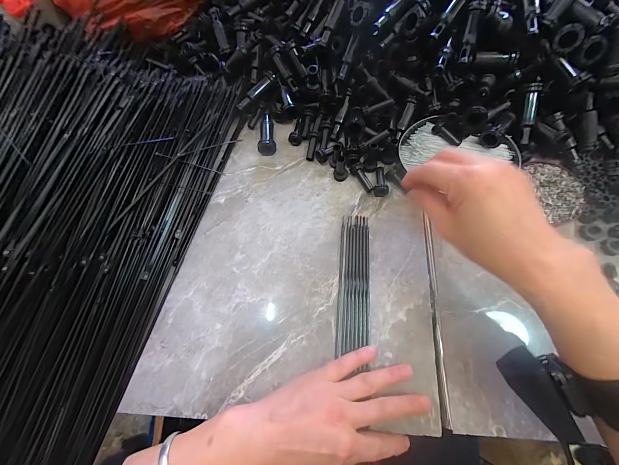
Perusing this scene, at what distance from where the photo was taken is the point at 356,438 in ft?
0.76

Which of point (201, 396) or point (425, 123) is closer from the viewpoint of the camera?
point (201, 396)

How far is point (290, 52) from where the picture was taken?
0.36m

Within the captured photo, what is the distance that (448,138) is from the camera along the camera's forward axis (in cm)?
33.4

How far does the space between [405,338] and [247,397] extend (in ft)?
0.57

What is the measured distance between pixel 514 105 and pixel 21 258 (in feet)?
1.86

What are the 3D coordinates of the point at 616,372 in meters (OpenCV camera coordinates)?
(0.201, 0.091, 0.180)

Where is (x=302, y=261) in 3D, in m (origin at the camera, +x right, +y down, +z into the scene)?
(-0.008, 0.034, 0.325)

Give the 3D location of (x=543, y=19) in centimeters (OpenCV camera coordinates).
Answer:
(24.7, -22.4, 29.0)

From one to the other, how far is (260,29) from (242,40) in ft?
0.09

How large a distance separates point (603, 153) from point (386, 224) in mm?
273

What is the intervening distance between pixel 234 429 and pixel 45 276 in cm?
24.3

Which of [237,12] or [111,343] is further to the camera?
[237,12]

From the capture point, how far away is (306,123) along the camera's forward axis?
374mm

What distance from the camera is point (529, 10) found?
28.7 cm

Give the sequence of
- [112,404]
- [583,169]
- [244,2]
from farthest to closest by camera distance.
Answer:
1. [244,2]
2. [583,169]
3. [112,404]

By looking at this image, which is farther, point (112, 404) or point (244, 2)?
point (244, 2)

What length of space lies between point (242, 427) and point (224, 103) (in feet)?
1.22

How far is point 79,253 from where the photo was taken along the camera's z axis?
11.41 inches

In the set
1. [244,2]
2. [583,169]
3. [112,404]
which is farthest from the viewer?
[244,2]

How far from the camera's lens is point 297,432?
23.2 cm

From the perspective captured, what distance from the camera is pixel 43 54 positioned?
30.4cm

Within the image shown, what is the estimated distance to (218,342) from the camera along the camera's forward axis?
0.30m
